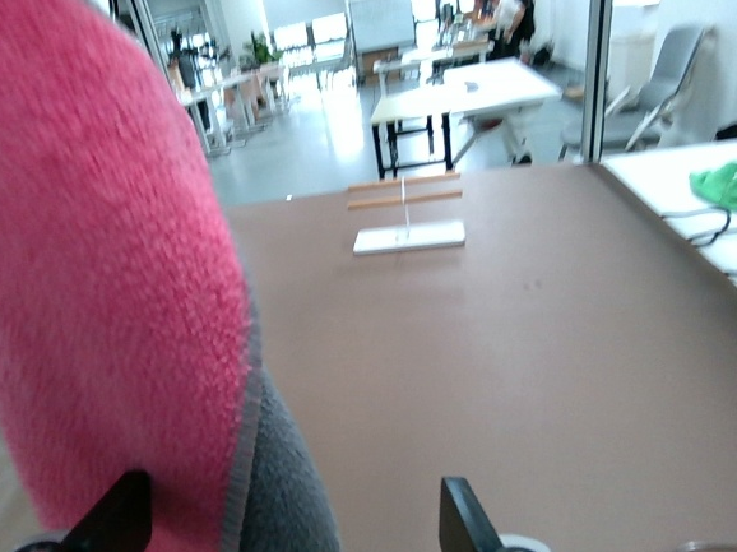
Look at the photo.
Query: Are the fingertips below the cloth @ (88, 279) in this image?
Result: Yes.
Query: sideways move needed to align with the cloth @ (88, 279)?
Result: For the cloth @ (88, 279): 0.053m left.
